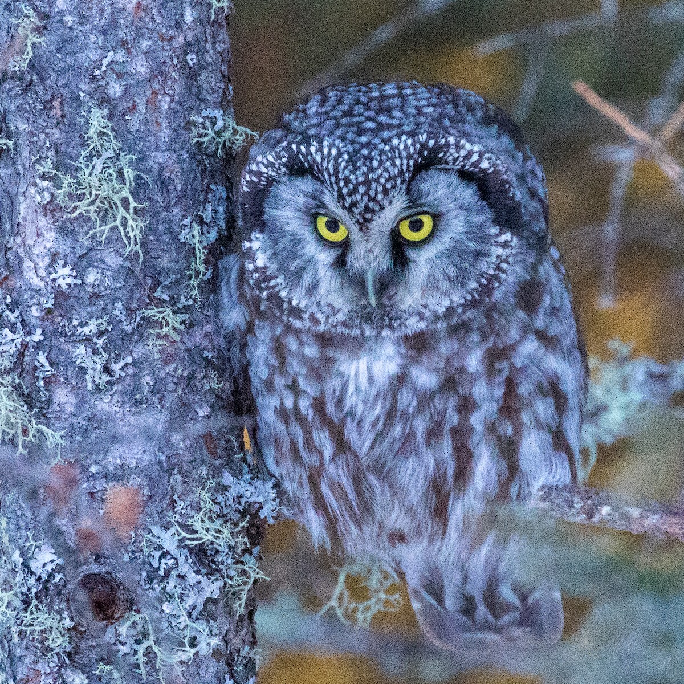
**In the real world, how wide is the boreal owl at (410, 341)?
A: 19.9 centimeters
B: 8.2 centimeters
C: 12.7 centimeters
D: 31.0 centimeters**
C

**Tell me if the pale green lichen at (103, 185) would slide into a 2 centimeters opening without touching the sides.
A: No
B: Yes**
A

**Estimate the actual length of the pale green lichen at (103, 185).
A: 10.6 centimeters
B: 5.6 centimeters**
B

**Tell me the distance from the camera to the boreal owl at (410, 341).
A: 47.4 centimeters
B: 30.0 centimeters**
A

